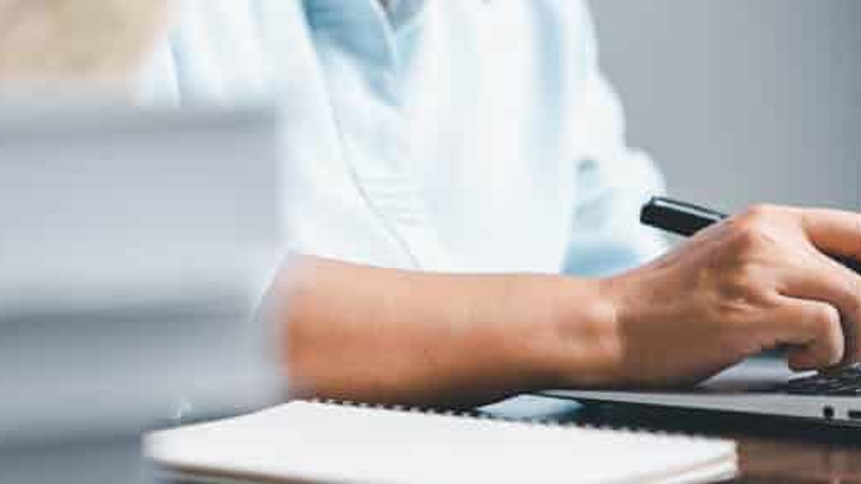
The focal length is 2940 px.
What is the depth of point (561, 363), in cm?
129.2
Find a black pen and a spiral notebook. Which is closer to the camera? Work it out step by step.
Black pen: pixel (706, 218), depth ~ 144.7 cm
Spiral notebook: pixel (433, 461), depth ~ 103.3 cm
Comparison: 103.3 < 144.7
Closer to the camera: spiral notebook
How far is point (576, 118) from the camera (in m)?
1.87
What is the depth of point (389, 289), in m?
1.32
